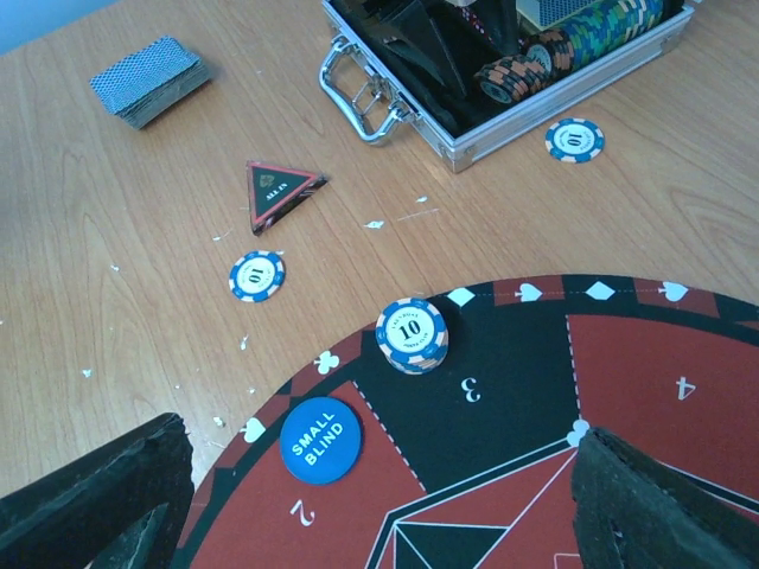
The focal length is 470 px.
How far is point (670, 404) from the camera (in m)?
0.248
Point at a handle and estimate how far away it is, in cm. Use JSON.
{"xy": [344, 48], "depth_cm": 37.6}
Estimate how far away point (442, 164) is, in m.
0.345
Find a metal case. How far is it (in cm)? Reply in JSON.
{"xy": [463, 151], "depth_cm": 32.0}
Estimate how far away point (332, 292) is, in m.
0.314
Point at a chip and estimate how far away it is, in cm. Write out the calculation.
Location: (256, 275)
Opposite edges: (229, 276), (284, 276)
Size in pixels = 284 - 229 = 55 px
True size ≈ 4.1 cm
Distance = focal length * true size / size in pixels = 470 * 4.1 / 55 = 35.0 cm
